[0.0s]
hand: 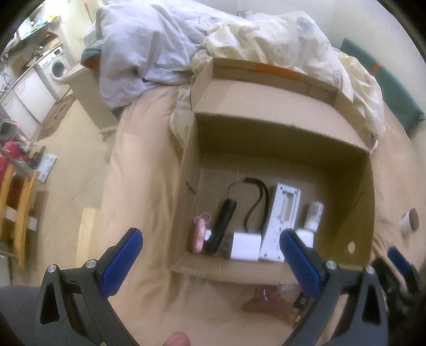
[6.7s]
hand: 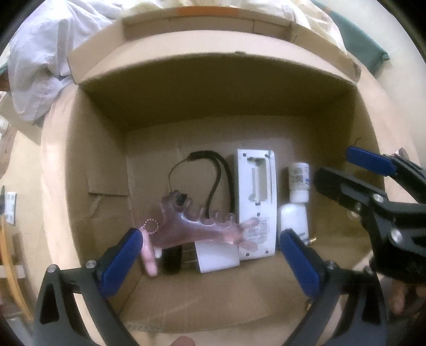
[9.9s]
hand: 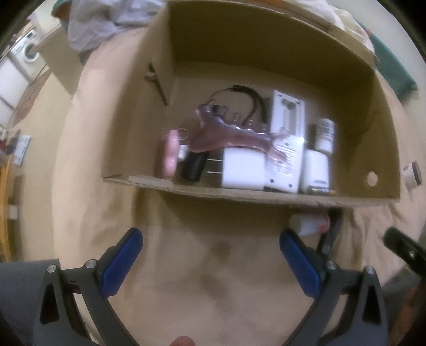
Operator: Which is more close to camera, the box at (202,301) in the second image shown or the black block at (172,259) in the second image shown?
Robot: the box
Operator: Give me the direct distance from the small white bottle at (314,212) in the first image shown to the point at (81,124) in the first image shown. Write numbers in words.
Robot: one thousand six hundred eighty-five millimetres
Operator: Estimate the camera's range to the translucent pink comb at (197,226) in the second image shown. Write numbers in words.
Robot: one hundred forty-seven millimetres
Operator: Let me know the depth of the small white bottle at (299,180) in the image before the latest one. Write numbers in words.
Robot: one hundred seventy-two millimetres
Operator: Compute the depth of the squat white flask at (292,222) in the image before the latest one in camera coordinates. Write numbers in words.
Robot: one hundred sixty-nine millimetres
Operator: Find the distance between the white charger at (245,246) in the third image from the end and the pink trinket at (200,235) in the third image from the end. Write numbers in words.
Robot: sixty-seven millimetres
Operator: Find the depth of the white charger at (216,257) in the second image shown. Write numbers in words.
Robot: one hundred fifty millimetres
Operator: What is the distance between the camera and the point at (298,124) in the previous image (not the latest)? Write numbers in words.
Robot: two hundred three millimetres
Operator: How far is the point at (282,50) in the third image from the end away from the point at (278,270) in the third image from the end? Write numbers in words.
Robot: four hundred twenty-nine millimetres
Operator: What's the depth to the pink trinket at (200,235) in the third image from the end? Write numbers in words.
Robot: two hundred twenty millimetres
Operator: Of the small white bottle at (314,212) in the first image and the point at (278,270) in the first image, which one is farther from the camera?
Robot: the small white bottle at (314,212) in the first image
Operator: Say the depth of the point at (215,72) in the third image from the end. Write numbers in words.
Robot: two hundred eighty-four millimetres
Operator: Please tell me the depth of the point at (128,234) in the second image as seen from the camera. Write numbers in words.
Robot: ninety-three millimetres
